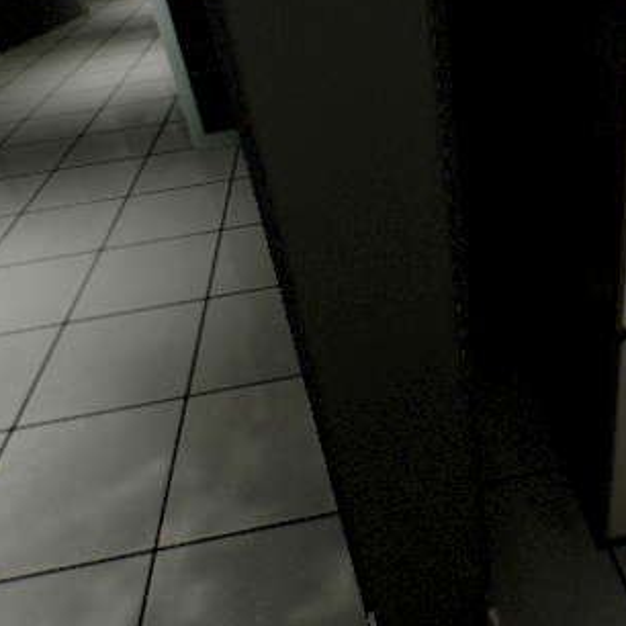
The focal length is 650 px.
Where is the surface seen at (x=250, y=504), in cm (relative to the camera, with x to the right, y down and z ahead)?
(-14, 45, 171)

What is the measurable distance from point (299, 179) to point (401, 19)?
7.9 inches

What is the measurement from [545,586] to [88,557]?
1.04 meters

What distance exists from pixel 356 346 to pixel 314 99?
33 centimetres

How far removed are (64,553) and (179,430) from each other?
1.28 feet

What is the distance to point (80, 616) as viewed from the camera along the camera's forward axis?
1.59m

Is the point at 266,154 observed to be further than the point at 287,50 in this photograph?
Yes

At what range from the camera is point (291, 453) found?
181cm

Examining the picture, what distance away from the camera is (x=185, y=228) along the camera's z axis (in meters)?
2.94

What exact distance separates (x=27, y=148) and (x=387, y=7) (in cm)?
401

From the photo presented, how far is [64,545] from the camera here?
1746 millimetres

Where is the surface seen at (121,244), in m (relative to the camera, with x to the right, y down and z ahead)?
(-0.79, -0.31, 2.93)

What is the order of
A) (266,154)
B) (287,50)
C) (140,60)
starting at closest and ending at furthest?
(287,50) < (266,154) < (140,60)

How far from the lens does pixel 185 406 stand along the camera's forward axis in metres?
2.04

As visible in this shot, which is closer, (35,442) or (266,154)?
(266,154)

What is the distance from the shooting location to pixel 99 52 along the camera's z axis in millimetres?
5976

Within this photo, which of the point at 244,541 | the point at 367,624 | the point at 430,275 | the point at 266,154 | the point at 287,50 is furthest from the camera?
the point at 244,541

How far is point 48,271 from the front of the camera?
286cm

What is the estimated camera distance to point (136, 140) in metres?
3.95

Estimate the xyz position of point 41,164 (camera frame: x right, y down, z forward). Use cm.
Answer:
(-148, -86, 388)

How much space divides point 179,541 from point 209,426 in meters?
0.35

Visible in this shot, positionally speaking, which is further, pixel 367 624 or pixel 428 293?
pixel 367 624

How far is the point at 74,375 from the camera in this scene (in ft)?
7.44
